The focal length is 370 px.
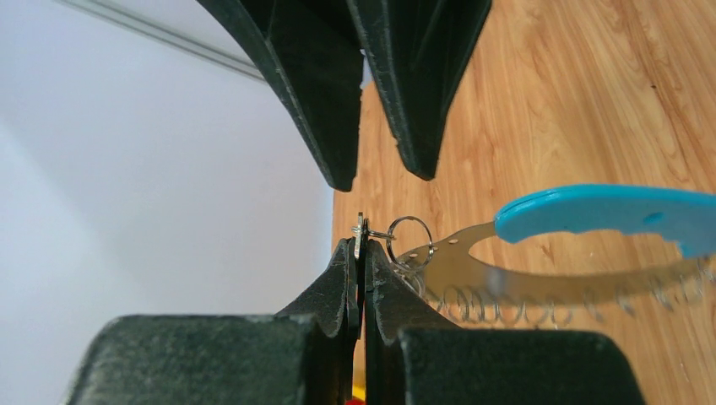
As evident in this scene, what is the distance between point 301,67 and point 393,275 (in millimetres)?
97

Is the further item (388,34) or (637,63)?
(637,63)

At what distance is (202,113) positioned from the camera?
2.635ft

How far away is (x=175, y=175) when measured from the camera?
72.8cm

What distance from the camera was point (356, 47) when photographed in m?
0.183

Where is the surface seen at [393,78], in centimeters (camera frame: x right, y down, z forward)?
(0.9, -4.2, 11.9)

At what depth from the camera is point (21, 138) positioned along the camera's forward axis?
2.006 feet

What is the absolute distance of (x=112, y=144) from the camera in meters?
0.685

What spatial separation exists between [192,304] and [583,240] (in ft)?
2.060

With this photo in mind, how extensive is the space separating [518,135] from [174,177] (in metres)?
0.633

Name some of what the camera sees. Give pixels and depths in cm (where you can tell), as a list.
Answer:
- small split ring [412,237]
- thin silvery key [359,234]: 13.4 cm

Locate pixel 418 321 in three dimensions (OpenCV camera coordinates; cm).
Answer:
(1.1, 2.4, 7.7)

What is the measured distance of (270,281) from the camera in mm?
752

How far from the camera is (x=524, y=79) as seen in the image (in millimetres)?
465

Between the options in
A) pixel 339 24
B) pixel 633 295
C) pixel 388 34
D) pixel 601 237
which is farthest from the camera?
pixel 601 237

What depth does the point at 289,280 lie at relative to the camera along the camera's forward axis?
774 millimetres

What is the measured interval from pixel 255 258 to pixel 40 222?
355mm

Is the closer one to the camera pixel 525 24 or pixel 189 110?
pixel 525 24
